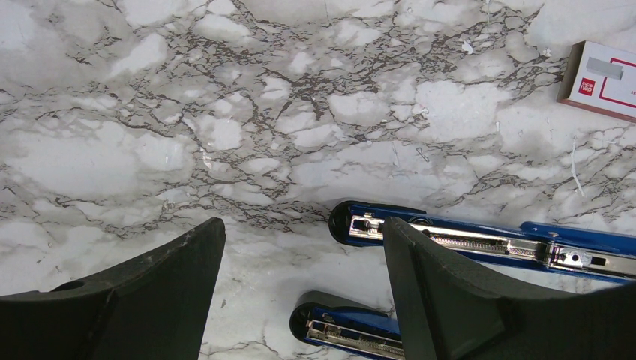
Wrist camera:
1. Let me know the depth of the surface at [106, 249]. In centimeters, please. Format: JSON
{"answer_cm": 22.0}
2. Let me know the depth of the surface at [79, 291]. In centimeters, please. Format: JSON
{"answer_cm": 6.8}
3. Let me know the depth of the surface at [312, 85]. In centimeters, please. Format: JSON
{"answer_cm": 21.5}
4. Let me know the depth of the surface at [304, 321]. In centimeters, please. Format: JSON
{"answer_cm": 20.3}
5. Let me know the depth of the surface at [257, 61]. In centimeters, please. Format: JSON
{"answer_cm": 21.2}
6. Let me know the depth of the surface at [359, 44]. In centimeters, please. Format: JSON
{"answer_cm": 21.4}
